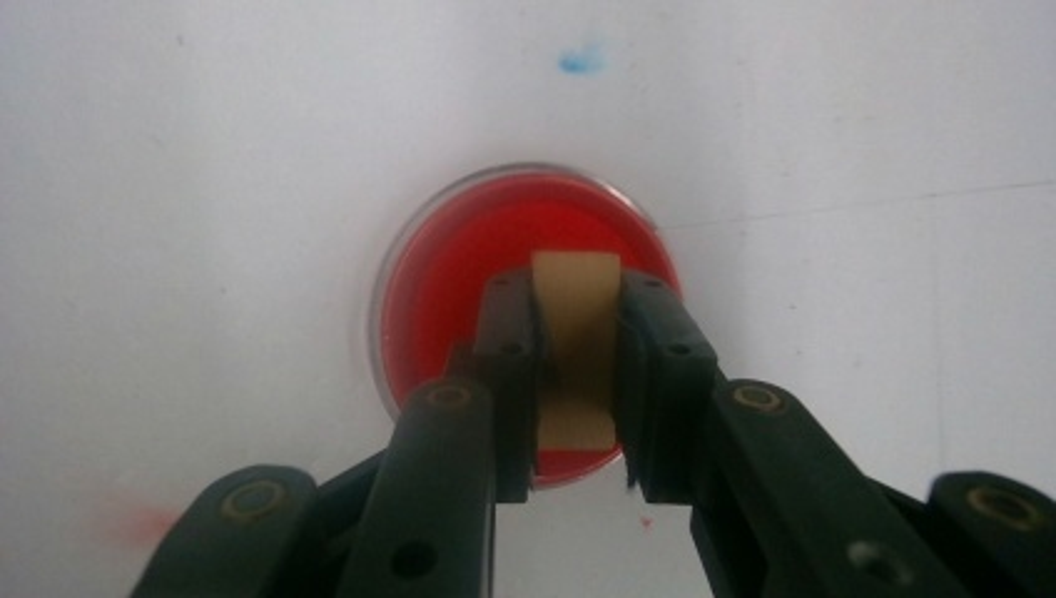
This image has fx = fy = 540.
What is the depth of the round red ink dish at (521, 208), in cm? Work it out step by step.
Physical size: about 6.9 cm
Edges: (373, 321), (632, 205)
Size in pixels = sqrt((632 - 373)^2 + (321 - 205)^2) = 284 px
Distance = focal length * physical size / size in pixels = 540 * 6.9 / 284 = 13.1 cm
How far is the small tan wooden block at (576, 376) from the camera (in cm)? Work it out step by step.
Physical size: about 3.6 cm
Edges: (576, 252), (576, 449)
Size in pixels = 449 - 252 = 197 px
Distance = focal length * physical size / size in pixels = 540 * 3.6 / 197 = 9.9 cm
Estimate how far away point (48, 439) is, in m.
0.120
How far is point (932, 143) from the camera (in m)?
0.176
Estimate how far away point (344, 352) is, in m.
0.135
